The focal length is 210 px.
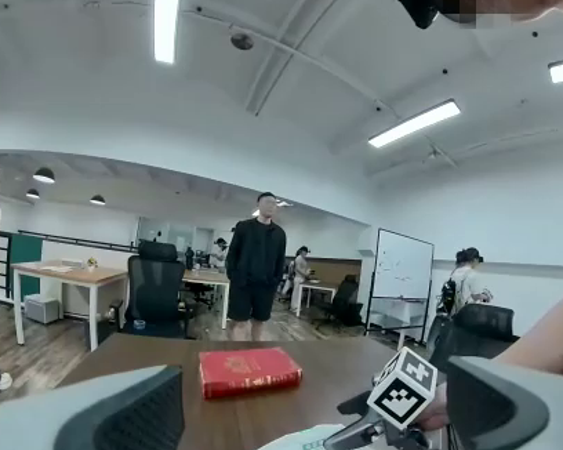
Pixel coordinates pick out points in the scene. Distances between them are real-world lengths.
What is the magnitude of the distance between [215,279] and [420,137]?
4028 mm

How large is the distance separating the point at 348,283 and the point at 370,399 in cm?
399.5

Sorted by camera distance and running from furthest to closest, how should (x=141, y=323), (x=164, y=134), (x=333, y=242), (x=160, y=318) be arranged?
(x=333, y=242) > (x=164, y=134) > (x=160, y=318) > (x=141, y=323)

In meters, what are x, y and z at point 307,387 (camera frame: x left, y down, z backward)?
(-0.060, 0.469, -0.486)

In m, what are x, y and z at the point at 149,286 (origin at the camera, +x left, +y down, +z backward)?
(1.240, 0.518, -1.759)

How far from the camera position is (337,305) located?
374.3 cm

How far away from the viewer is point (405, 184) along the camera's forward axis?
3.848 m

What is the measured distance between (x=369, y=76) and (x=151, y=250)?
3.267 m

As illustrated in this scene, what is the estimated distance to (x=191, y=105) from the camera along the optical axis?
3198 millimetres

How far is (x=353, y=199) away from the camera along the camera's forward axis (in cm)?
413.8

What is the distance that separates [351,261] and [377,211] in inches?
51.90

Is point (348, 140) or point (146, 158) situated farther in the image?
point (348, 140)

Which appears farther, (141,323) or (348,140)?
(348,140)

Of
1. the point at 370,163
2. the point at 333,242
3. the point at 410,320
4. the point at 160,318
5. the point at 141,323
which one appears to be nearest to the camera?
the point at 141,323

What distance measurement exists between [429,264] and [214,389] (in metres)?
3.647

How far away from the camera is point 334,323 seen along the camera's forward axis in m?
3.928

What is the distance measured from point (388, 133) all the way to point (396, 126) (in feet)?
0.533

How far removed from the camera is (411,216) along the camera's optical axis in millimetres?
3557

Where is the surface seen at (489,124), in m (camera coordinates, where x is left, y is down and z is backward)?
(-2.788, -1.602, -2.003)

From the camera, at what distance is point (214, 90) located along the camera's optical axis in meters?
3.356

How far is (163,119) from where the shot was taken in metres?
3.029

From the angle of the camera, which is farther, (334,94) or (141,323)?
(334,94)

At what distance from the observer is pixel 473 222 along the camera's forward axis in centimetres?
241.6
